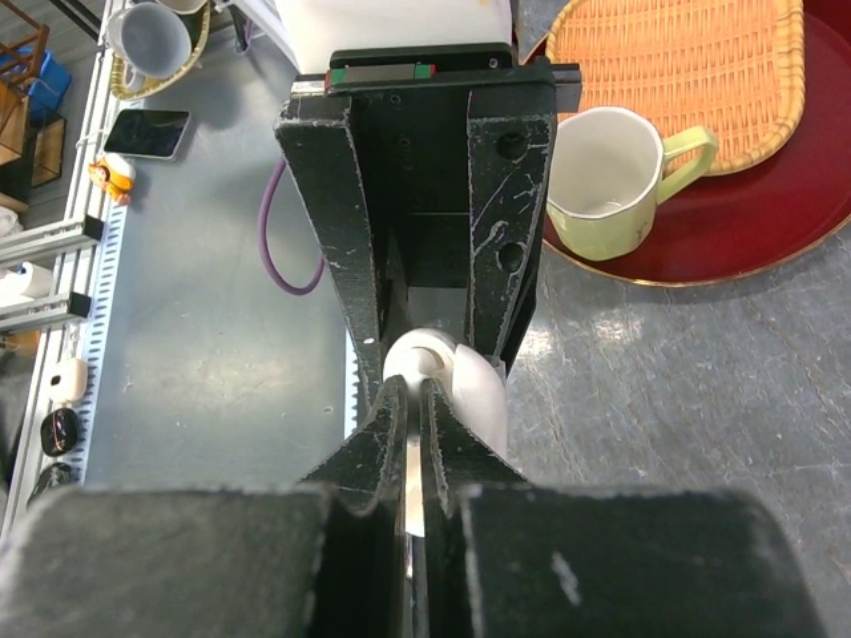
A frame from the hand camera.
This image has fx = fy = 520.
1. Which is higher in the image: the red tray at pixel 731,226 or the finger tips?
The red tray at pixel 731,226.
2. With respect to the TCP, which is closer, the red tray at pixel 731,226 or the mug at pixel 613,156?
The mug.
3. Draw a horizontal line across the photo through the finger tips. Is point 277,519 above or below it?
Below.
